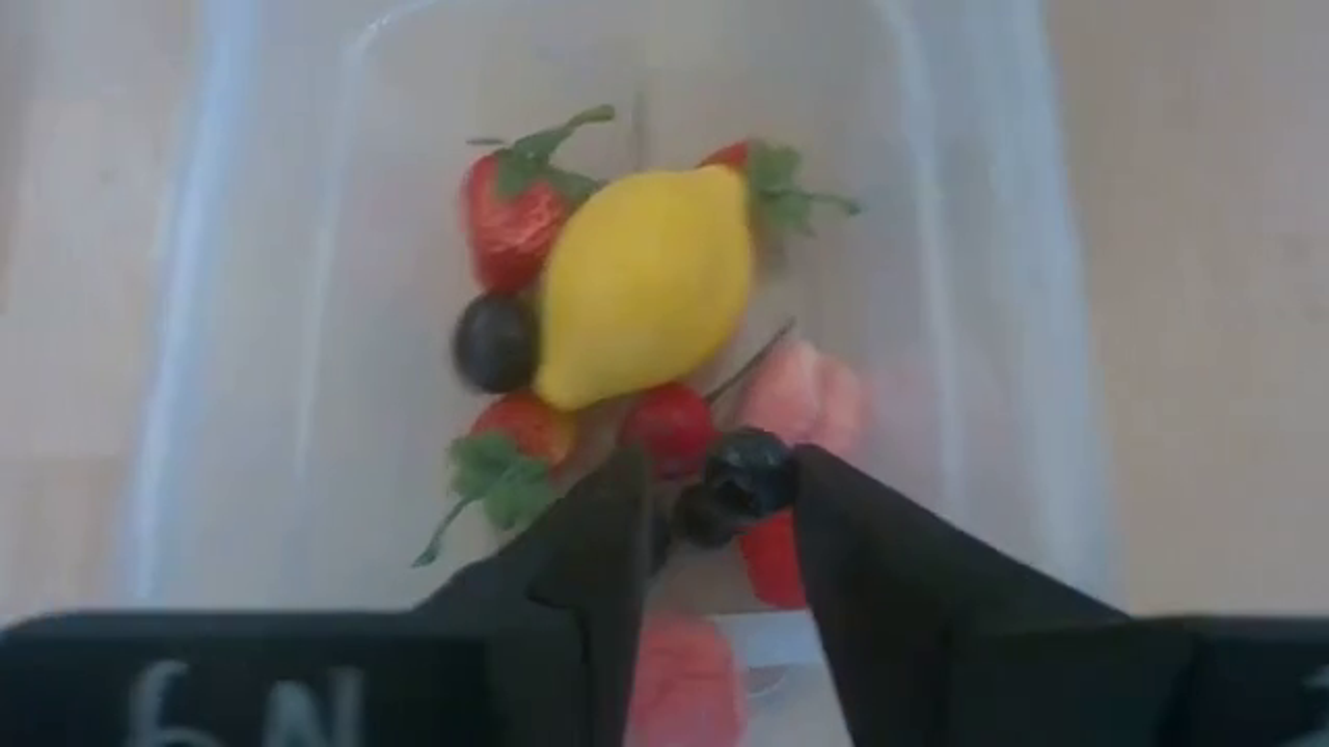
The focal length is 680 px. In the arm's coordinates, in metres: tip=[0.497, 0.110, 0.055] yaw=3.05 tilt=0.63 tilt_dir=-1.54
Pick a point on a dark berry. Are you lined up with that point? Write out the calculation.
Dark berry: pixel (742, 476)
Going straight down, the gripper lands at: (729, 488)
Gap right in the picture ≈ 0.002 m
Gap up in the picture ≈ 0.002 m
Picture right, in the arm's axes = (cos(yaw), sin(yaw)) = (cos(3.05), sin(3.05)) = (-0.996, 0.091)
Picture up, in the arm's axes = (-sin(yaw), cos(yaw)) = (-0.091, -0.996)
Move = gap right · picture right + gap up · picture up = 0.002 · (-0.996, 0.091) + 0.002 · (-0.091, -0.996) = (-0.002, -0.002) m
Goal = tip + move = (0.497, 0.110) + (-0.002, -0.002) = (0.495, 0.108) m
Distance to move = √((-0.002)² + (-0.002)²) = 0.003 m
Lined up (within 0.02 m)? 0.003 < 0.02, so yes
